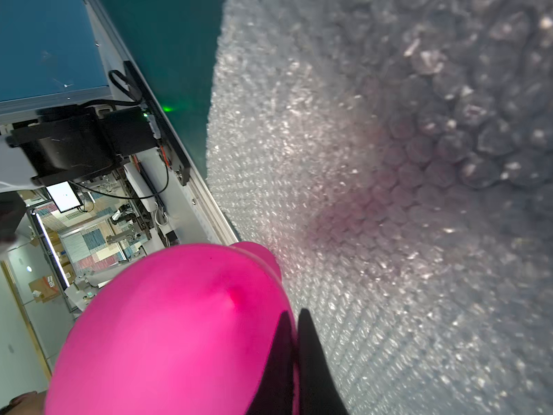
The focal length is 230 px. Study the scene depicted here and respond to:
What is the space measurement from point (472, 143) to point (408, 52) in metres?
0.034

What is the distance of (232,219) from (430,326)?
0.200m

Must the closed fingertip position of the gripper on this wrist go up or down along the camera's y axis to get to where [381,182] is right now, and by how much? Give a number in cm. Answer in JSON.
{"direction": "up", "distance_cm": 5.8}

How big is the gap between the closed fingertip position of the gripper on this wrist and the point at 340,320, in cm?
9.6

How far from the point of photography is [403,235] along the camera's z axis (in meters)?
0.103

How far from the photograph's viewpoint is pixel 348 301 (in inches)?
6.13

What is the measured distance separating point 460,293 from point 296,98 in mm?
108

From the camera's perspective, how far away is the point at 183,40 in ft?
0.608

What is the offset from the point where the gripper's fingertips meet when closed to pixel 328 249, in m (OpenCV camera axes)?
(0.028, -0.022, 0.053)

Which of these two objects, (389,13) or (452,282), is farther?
(452,282)

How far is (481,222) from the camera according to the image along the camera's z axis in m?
0.076

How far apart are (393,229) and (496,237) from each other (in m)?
0.036

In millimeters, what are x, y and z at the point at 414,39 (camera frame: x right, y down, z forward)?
(43, -48, 68)

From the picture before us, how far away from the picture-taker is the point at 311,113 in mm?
110

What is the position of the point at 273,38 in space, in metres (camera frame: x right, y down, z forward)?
(-0.001, -0.074, 0.107)

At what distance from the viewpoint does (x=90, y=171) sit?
1.041 ft

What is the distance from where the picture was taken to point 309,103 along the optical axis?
0.108 meters

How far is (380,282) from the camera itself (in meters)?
0.125

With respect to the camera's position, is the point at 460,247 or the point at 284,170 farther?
the point at 284,170

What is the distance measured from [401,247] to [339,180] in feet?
0.136

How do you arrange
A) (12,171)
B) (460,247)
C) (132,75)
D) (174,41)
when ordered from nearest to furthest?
(460,247), (174,41), (12,171), (132,75)

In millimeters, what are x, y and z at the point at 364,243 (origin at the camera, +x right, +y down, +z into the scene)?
(48, 18, 122)

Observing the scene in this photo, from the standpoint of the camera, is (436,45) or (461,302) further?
(461,302)

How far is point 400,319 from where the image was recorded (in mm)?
123

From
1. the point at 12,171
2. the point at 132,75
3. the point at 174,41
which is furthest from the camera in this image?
the point at 132,75

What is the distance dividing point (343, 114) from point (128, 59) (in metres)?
0.388

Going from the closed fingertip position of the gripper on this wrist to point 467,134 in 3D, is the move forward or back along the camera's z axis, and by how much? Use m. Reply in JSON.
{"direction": "back", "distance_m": 0.028}
